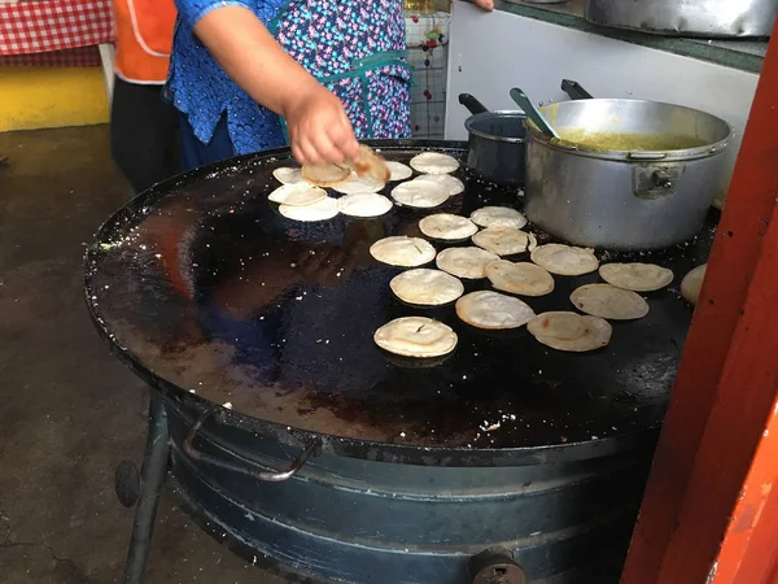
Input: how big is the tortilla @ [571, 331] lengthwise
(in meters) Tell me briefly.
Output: I'd say 0.12 m.
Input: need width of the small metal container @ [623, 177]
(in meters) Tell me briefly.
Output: Looks like 0.30 m.
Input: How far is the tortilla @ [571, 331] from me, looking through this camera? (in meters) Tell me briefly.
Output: About 1.47 m.
